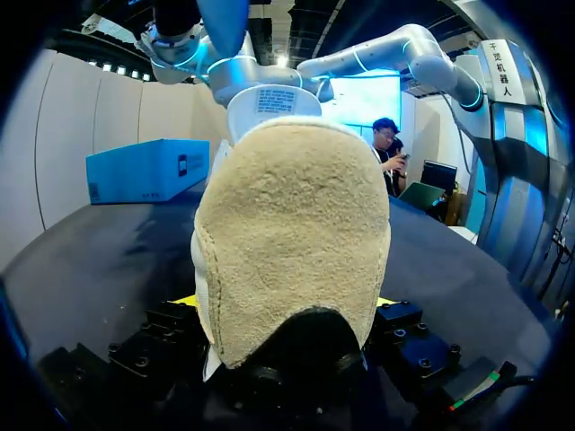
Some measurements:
Q: Please verify whether the lens is less than 0.08 m from the surface at (275, 101). True or false?
A: False.
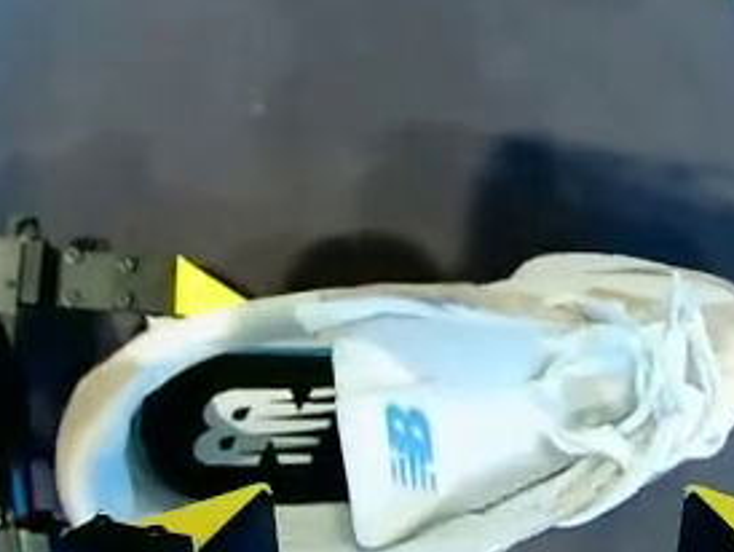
Q: Please verify whether the lens is less than 0.2 m from the tongue @ (419, 440). True or false?
A: True.
